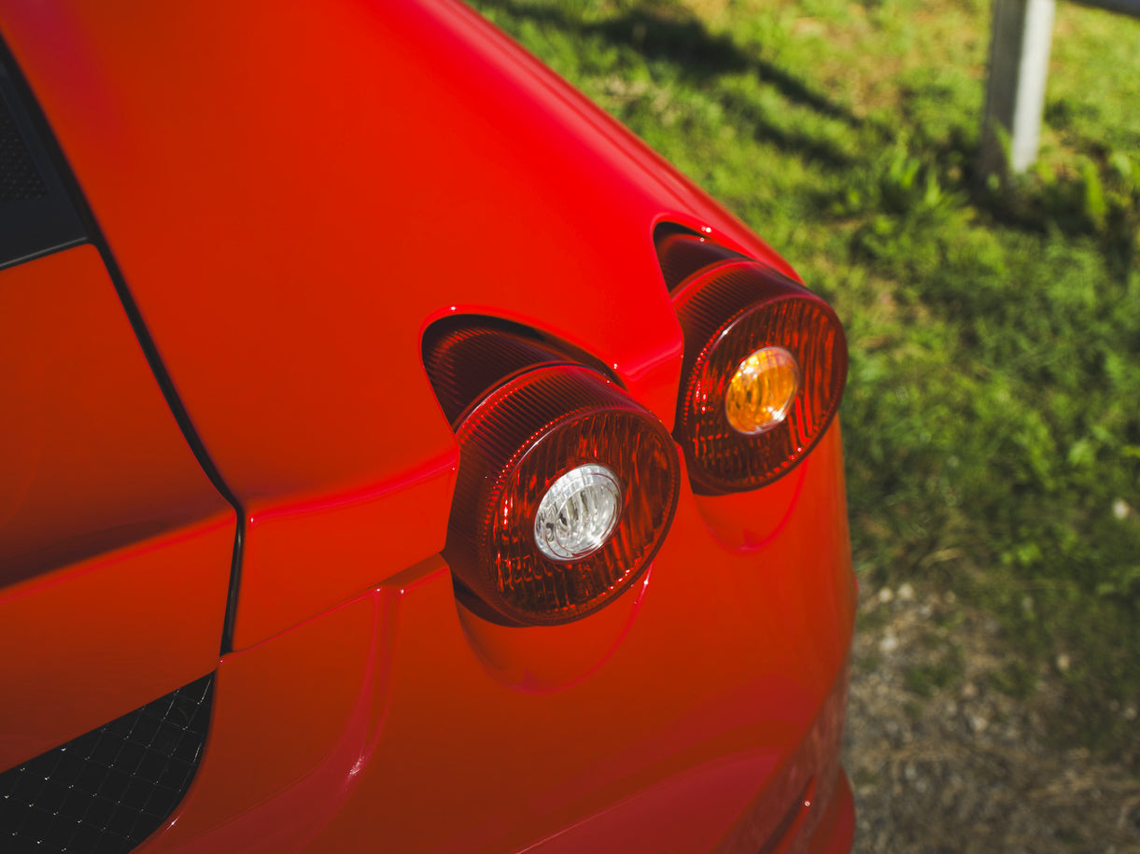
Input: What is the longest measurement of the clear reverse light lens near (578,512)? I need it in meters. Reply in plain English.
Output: Best guess, 0.069 m.
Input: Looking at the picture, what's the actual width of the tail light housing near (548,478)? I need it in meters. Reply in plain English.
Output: My estimate is 0.145 m.
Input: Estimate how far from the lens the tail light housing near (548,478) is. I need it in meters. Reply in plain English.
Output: Around 0.969 m.
